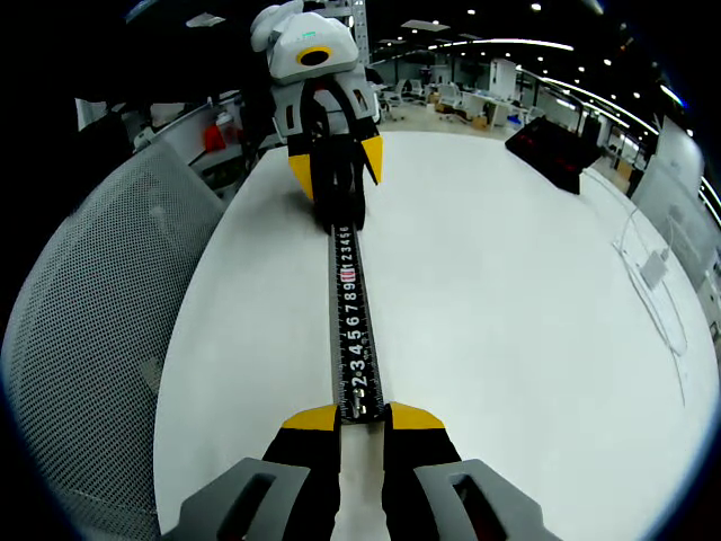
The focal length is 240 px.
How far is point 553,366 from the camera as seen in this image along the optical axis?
12.9cm

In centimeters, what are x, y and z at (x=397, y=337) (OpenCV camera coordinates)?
(2.3, 3.5, 15.7)

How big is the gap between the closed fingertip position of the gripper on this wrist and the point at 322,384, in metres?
0.03

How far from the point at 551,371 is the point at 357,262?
17.7 centimetres

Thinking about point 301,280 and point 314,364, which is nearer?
point 314,364

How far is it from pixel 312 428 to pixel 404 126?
3407 mm

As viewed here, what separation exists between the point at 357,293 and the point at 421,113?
171.70 inches

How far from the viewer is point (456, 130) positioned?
2.60m

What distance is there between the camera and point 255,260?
216 millimetres

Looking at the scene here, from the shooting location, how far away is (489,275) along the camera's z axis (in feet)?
0.61

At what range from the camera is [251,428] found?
0.12m

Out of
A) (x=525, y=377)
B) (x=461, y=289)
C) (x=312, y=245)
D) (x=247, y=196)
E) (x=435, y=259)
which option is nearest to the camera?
(x=525, y=377)

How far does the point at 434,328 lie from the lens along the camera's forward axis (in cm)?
16.0

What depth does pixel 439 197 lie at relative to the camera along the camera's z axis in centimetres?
26.9

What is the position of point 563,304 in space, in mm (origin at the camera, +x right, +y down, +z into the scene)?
(186, 17, 162)

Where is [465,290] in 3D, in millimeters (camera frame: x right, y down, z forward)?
(83, 3, 179)

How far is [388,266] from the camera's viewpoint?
0.653ft

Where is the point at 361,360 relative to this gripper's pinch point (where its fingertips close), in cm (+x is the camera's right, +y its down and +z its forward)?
(-0.5, -1.9, 0.9)

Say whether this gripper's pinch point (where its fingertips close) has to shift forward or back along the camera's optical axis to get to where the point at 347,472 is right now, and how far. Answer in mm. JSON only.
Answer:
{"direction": "back", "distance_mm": 23}

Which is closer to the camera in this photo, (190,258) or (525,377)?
(525,377)

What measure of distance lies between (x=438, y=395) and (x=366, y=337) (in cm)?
5.8

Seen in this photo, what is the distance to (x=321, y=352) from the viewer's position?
0.15 m

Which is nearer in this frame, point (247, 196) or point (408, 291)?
point (408, 291)

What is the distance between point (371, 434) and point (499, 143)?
2.244ft

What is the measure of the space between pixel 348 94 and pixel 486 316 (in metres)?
0.23

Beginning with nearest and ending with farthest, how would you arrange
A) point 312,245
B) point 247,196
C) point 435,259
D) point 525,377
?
point 525,377 → point 435,259 → point 312,245 → point 247,196

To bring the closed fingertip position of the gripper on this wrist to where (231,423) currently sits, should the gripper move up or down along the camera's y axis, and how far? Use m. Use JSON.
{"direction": "down", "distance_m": 0.028}
